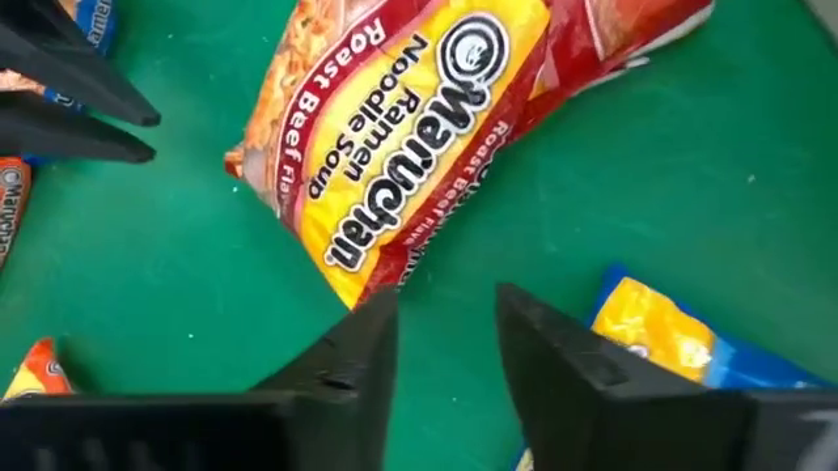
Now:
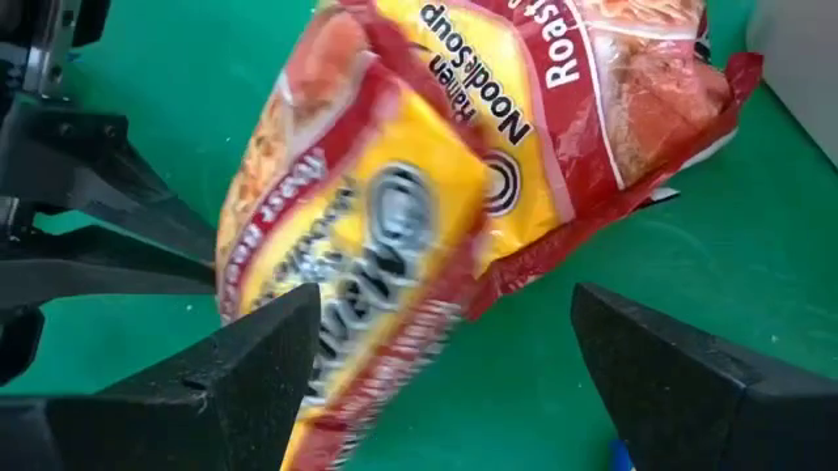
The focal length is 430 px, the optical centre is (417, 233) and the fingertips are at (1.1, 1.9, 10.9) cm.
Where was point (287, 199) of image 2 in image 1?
[343, 66]
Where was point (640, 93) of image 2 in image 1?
out of view
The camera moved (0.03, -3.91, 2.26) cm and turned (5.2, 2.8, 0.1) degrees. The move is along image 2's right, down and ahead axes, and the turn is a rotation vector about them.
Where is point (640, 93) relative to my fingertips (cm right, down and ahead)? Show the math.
In image 1: out of view, so can't triangulate
Depth by eye ≈ 12.0 cm
Right of the camera = (x - centre x) · depth / focal length = (640 - 417) · 12.0 / 430 = 6.2 cm
Down from the camera = (y - centre y) · depth / focal length = (93 - 233) · 12.0 / 430 = -3.9 cm
Offset = (right, down, depth) - fingertips = (6.2, -3.9, 12.0) - (1.1, 1.9, 10.9) = (5.1, -5.8, 1.1) cm
Would the fingertips close on that exact spot? no
